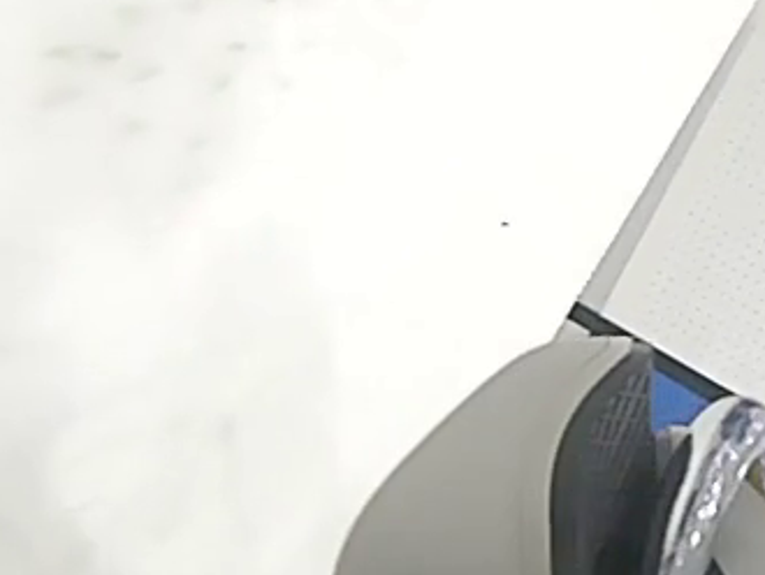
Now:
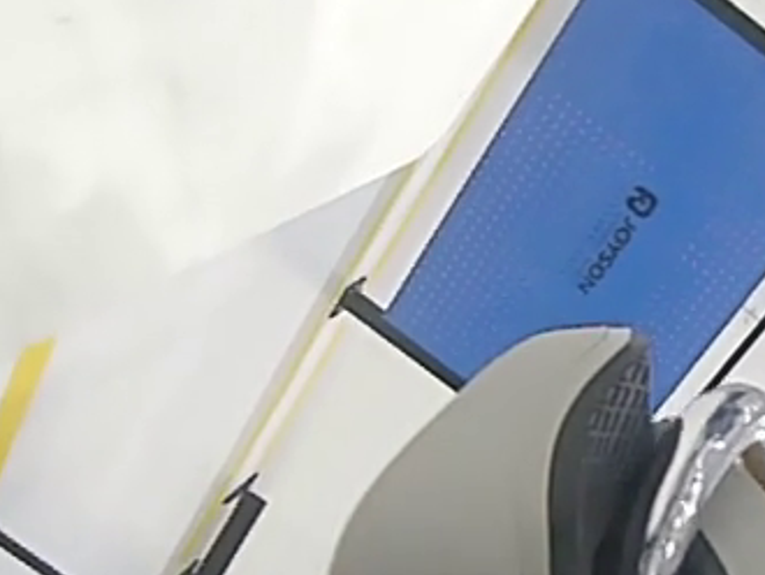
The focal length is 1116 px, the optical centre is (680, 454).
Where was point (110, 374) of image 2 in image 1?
out of view
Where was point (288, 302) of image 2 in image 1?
out of view
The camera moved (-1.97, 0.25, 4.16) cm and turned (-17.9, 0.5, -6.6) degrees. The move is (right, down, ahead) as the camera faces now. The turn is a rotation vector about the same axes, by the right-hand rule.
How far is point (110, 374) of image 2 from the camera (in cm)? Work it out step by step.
Match in image 1: out of view, so can't triangulate
Depth by eye ~ 246.1 cm
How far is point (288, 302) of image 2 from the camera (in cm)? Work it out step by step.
Match in image 1: out of view, so can't triangulate
Depth by eye ~ 335.7 cm
